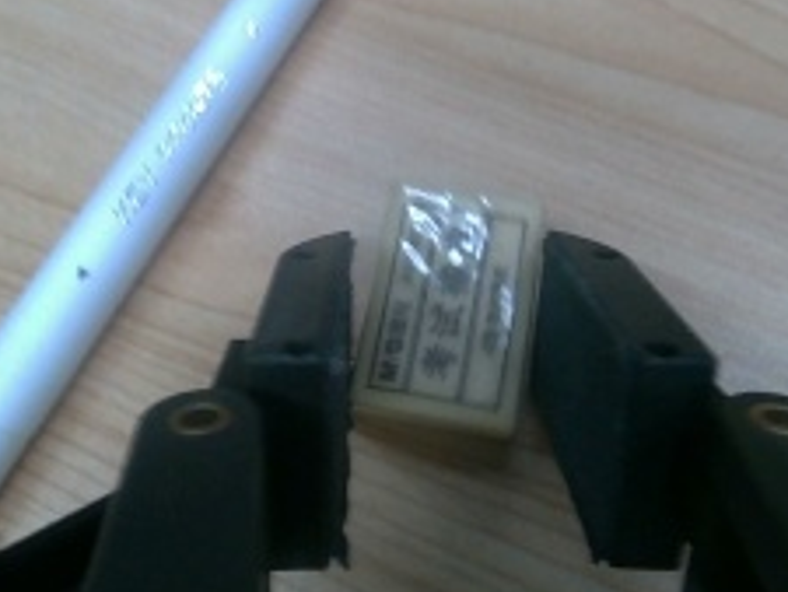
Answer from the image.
What gripper opening do I need for the small white eraser (centimeters)? Just the number. -> 1.9
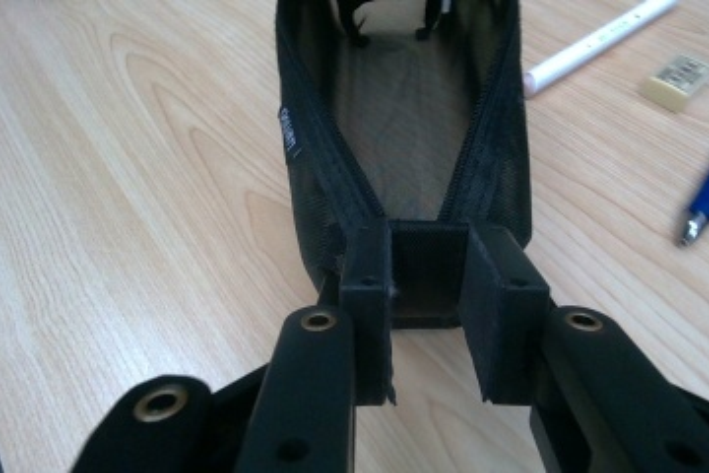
What gripper opening do I need for the cream eraser (centimeters)? Just the number. -> 2.1
